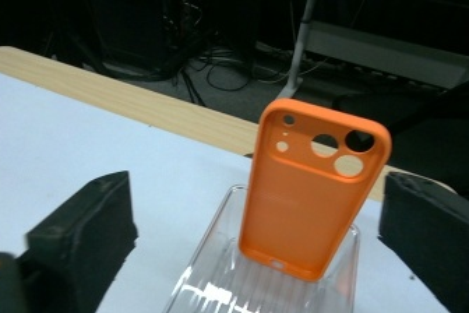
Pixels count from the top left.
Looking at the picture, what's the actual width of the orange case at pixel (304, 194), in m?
0.075 meters

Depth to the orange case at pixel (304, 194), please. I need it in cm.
21.0 centimeters

